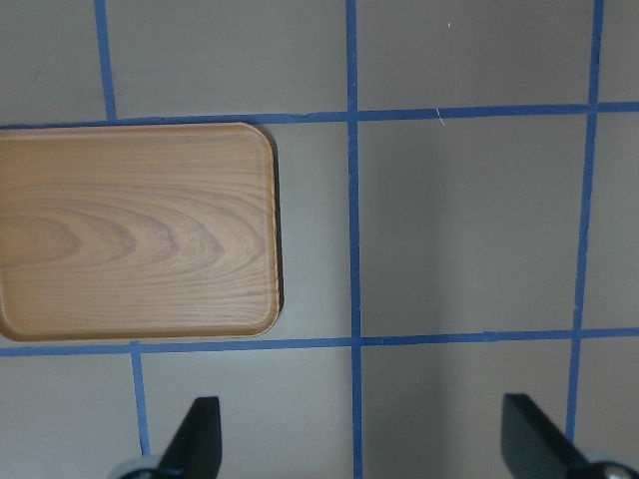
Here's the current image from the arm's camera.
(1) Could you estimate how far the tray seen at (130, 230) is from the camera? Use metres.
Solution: 0.481m
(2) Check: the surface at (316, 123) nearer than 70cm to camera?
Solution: Yes
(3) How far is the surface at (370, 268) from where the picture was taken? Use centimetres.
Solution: 49.1cm
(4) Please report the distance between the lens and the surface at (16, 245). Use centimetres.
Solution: 48.3cm
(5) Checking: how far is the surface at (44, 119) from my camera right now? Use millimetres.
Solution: 464mm
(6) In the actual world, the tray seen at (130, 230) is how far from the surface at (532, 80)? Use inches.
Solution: 17.1in
